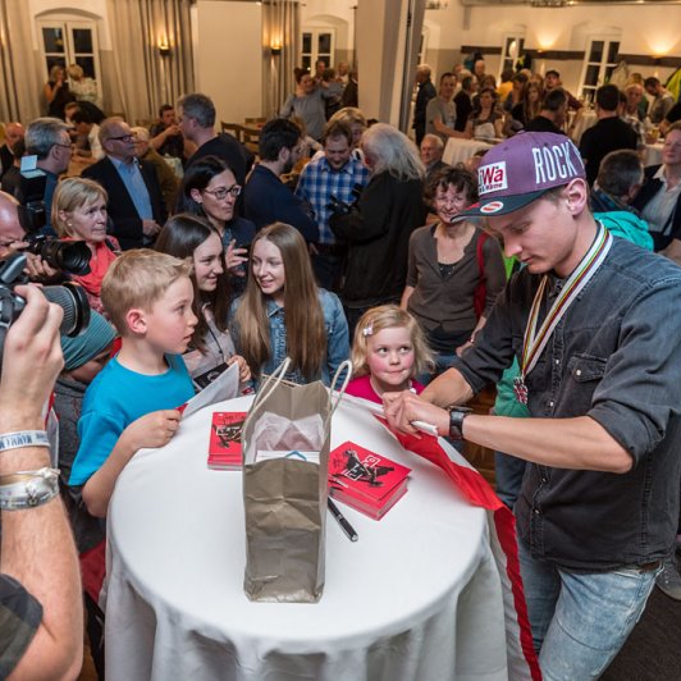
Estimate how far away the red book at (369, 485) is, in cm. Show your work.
Opposite edges: (329, 458), (405, 493)
Real size ≈ 20.7 cm
Apparent size = √((405 - 329)² + (493 - 458)²) = 84 px
Focal length ≈ 600 px
Distance = focal length · real size / apparent size = 600 · 20.7 / 84 = 147.9 cm
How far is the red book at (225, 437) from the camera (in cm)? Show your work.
Opposite edges: (229, 411), (223, 470)
Real size ≈ 15.8 cm
Apparent size = √((229 - 223)² + (470 - 411)²) = 59 px
Distance = focal length · real size / apparent size = 600 · 15.8 / 59 = 160.7 cm
